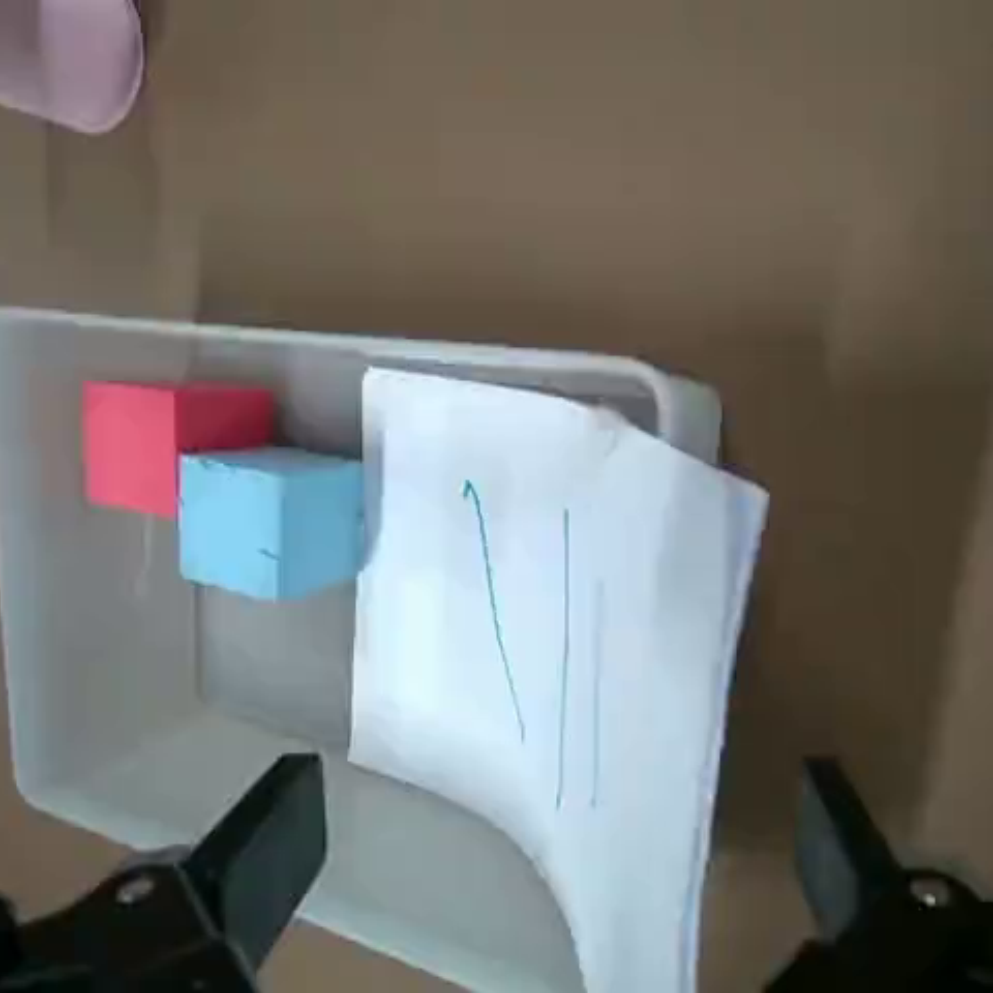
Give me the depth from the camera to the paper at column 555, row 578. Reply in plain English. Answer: I'd estimate 0.374 m.
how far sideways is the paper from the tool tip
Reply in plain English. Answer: Should be 0.020 m to the left.
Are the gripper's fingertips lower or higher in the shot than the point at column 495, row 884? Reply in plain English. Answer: In the shot, the gripper's fingertips appear higher than the point at column 495, row 884.
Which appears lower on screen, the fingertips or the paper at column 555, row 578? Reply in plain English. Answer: In the picture, the fingertips appear lower than the paper at column 555, row 578.
